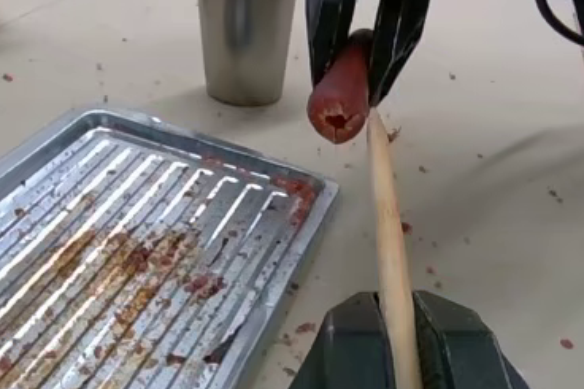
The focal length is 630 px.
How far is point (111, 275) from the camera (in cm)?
24.0
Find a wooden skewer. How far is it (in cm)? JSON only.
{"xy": [394, 305], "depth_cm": 9.0}
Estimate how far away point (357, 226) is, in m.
0.29
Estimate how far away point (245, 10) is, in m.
0.34
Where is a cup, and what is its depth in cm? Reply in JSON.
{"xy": [245, 16], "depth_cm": 34.1}
